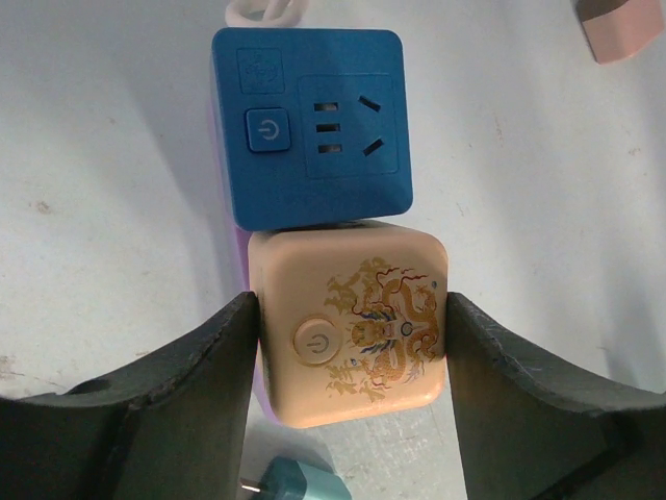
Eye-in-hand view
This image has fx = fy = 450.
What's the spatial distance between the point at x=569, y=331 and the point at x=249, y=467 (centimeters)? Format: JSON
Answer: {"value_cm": 23.5}
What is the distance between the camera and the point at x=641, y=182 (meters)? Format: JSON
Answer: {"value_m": 0.317}
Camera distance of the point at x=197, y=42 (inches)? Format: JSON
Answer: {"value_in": 8.2}
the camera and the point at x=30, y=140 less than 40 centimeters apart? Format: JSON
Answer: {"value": true}
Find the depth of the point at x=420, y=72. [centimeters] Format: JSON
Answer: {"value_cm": 24.6}
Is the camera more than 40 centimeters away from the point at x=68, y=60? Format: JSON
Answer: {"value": false}
